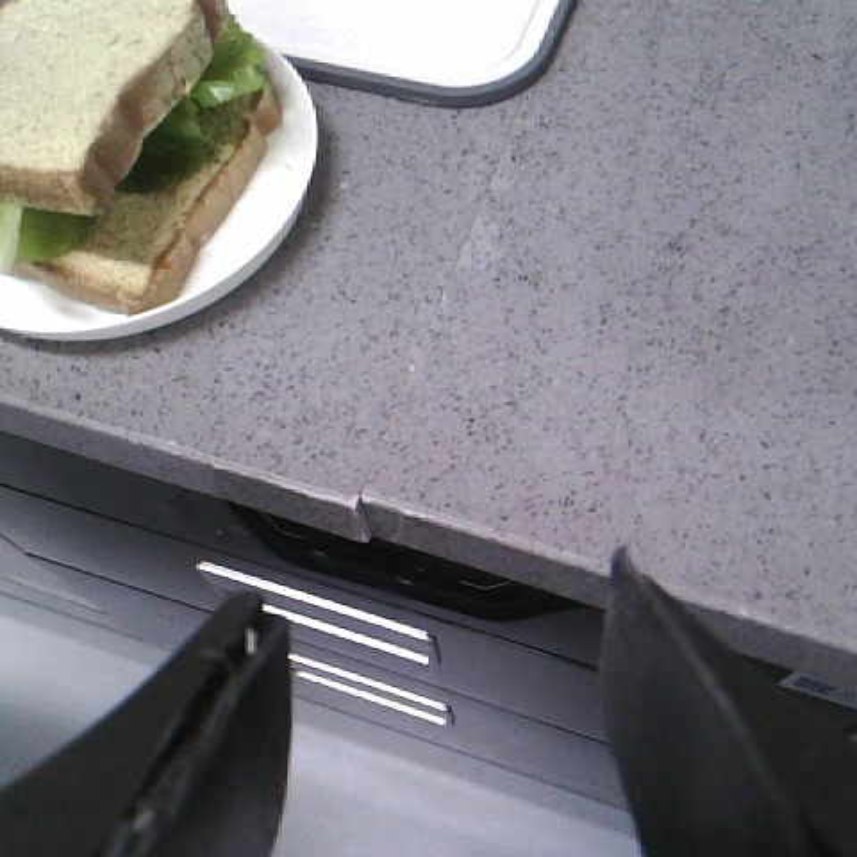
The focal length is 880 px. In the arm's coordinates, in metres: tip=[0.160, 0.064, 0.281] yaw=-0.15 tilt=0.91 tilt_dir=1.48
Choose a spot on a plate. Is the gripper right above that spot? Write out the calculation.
Plate: pixel (18, 304)
Spot straight below the gripper: (492, 814)
Offset right in the image ~ -0.182 m
Offset up in the image ~ 0.192 m
Image right, in the arm's axes = (cos(yaw), sin(yaw)) = (cos(-0.15), sin(-0.15)) = (0.989, -0.149)
Image up, in the arm's axes = (-sin(yaw), cos(yaw)) = (0.149, 0.989)
Move = offset right * image right + offset up * image up = -0.182 * (0.989, -0.149) + 0.192 * (0.149, 0.989) = (-0.151, 0.217) m
Goal = tip + move = (0.160, 0.064) + (-0.151, 0.217) = (0.009, 0.281) m
Distance to move = sqrt((-0.151)**2 + 0.217**2) = 0.264 m
Lined up (within 0.02 m)? 0.264 >= 0.02, so no
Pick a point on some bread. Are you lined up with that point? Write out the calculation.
Bread: pixel (22, 124)
Spot straight below the gripper: (492, 814)
Offset right in the image ~ -0.158 m
Offset up in the image ~ 0.227 m
Image right, in the arm's axes = (cos(yaw), sin(yaw)) = (cos(-0.15), sin(-0.15)) = (0.989, -0.149)
Image up, in the arm's axes = (-sin(yaw), cos(yaw)) = (0.149, 0.989)
Move = offset right * image right + offset up * image up = -0.158 * (0.989, -0.149) + 0.227 * (0.149, 0.989) = (-0.122, 0.248) m
Goal = tip + move = (0.160, 0.064) + (-0.122, 0.248) = (0.038, 0.312) m
Distance to move = sqrt((-0.122)**2 + 0.248**2) = 0.276 m
Lined up (within 0.02 m)? 0.276 >= 0.02, so no
